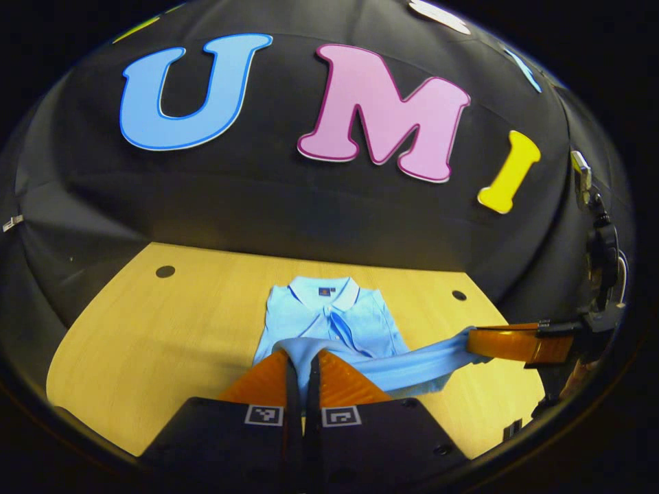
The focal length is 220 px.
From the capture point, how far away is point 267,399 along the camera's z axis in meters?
0.071

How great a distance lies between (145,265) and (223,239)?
235mm

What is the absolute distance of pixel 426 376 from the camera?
0.482 ft

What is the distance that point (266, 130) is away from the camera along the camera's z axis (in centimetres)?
34.2

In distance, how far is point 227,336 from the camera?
0.329m

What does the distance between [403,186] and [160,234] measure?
2.093 feet

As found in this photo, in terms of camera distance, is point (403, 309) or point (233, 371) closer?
point (233, 371)

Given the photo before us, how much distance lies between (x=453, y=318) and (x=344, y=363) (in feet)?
1.654

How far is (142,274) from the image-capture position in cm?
39.4

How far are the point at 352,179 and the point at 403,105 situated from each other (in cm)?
21.4

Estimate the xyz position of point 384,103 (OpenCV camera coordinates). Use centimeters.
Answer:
(11.2, -30.6, 32.2)

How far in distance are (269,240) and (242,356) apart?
323 mm

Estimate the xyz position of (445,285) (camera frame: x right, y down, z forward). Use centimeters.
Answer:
(36.6, 13.1, 61.4)

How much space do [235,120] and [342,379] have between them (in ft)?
1.454

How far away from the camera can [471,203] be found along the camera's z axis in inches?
19.38

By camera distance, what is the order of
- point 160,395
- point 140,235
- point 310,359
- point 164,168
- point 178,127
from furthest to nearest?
point 140,235 > point 164,168 > point 178,127 > point 160,395 > point 310,359

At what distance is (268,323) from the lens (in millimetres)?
376

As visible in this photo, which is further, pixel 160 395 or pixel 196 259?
pixel 196 259

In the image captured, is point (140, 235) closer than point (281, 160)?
No

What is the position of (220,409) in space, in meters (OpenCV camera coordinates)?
(-0.040, 0.071, 0.054)

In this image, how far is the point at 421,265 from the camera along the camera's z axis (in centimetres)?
63.6

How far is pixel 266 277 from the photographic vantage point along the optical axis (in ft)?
1.638

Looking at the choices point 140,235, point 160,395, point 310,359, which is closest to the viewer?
point 310,359
